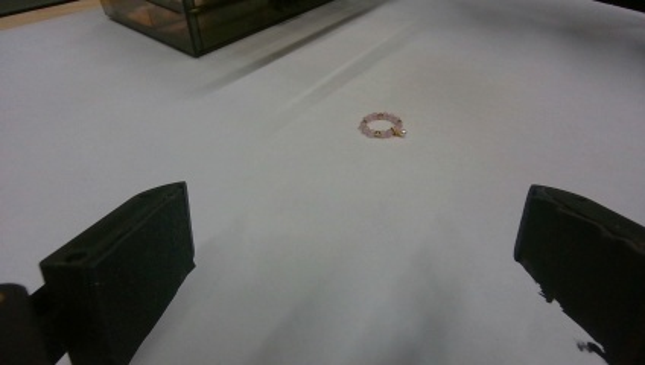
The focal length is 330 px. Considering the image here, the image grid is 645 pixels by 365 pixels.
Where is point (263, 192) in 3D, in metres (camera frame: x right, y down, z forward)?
(-0.031, 0.005, 0.176)

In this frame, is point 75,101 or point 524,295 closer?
point 524,295

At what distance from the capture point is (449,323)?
133 millimetres

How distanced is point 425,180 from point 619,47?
325 mm

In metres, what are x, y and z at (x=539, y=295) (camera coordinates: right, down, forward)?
(0.095, 0.049, 0.143)

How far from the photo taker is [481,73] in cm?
28.4

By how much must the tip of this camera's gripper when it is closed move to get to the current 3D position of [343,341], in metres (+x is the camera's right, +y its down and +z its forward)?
(-0.002, 0.053, 0.012)

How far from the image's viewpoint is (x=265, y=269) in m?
0.145

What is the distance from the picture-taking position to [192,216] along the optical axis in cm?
16.1

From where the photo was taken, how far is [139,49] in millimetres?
283

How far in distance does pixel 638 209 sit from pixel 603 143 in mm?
60

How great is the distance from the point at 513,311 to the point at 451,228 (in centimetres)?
4.5

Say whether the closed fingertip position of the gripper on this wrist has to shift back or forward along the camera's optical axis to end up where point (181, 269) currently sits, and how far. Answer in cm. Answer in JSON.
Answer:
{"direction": "back", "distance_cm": 2.8}

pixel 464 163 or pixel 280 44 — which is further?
pixel 280 44

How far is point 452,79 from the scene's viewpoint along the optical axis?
0.899 feet

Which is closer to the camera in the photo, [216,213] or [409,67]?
[216,213]

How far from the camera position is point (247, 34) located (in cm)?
30.9

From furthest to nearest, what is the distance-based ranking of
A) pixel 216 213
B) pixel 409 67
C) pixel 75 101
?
pixel 409 67, pixel 75 101, pixel 216 213

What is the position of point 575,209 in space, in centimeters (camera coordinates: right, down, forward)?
(5.5, 0.6, 7.1)

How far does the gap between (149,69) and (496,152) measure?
0.263 m

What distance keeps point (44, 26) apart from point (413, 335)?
1.311 ft

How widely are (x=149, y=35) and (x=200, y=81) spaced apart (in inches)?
3.73

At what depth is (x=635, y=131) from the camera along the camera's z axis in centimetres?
23.7

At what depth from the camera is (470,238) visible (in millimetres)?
163

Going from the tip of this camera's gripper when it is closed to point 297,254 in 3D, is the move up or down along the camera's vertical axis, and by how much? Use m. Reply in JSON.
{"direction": "down", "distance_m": 0.025}

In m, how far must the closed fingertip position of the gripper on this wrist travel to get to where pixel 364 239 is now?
0.051

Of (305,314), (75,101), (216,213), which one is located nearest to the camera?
(305,314)
